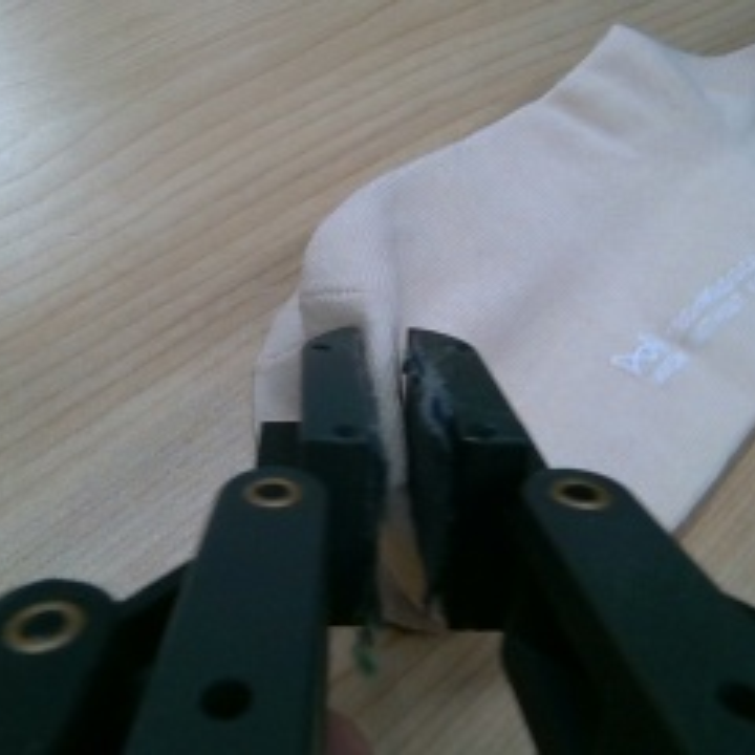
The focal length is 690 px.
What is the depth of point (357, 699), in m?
0.102
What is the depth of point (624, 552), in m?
0.060
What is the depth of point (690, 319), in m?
0.136
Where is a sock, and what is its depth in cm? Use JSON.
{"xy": [640, 240], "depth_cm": 14.9}
